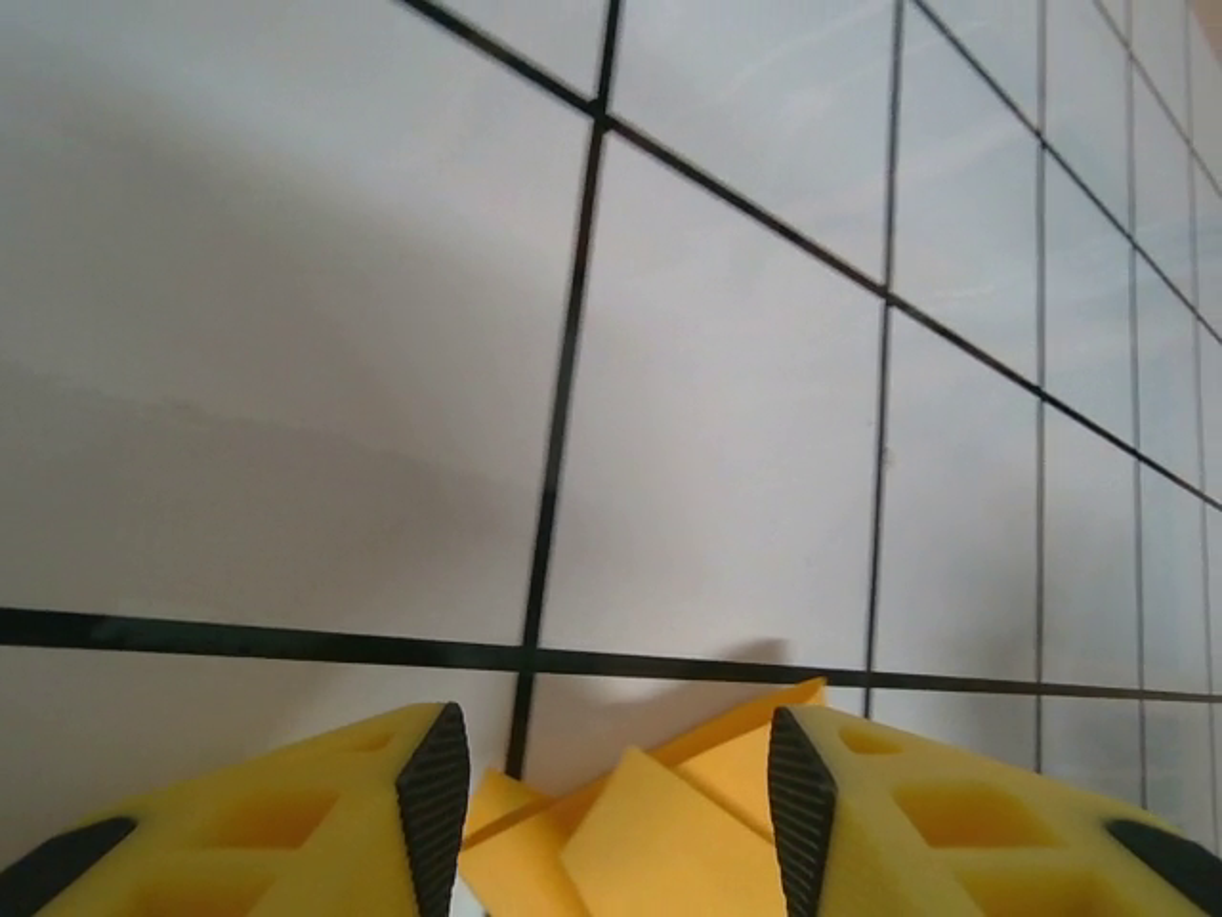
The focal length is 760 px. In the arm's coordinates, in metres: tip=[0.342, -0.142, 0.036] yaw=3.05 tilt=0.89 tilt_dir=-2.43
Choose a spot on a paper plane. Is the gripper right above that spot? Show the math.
Paper plane: at (676, 847)
Going straight down, the gripper lands at: (486, 702)
Error right in the image ≈ 0.027 m
Error up in the image ≈ -0.025 m
Image right, in the arm's axes = (cos(yaw), sin(yaw)) = (cos(3.05), sin(3.05)) = (-0.996, 0.091)
Image up, in the arm's axes = (-sin(yaw), cos(yaw)) = (-0.091, -0.996)
Move = error right · image right + error up · image up = 0.027 · (-0.996, 0.091) + (-0.025) · (-0.091, -0.996) = (-0.025, 0.027) m
New position = tip + move = (0.342, -0.142) + (-0.025, 0.027) = (0.317, -0.115) m
Distance to move = √((-0.025)² + 0.027²) = 0.037 m
Lined up (within 0.02 m)? 0.037 ≥ 0.02, so no
